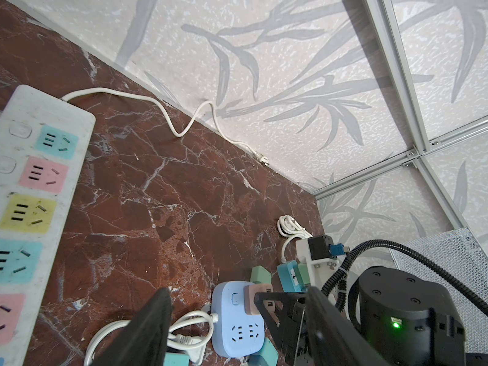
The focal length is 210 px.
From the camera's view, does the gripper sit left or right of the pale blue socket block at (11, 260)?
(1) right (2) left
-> 1
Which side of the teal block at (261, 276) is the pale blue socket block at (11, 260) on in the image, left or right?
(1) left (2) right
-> 1
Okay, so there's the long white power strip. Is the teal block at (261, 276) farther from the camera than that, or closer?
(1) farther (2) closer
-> 1
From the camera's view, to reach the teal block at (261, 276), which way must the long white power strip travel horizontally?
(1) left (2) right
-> 2
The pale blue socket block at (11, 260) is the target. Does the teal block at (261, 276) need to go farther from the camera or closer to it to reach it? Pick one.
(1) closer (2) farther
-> 1
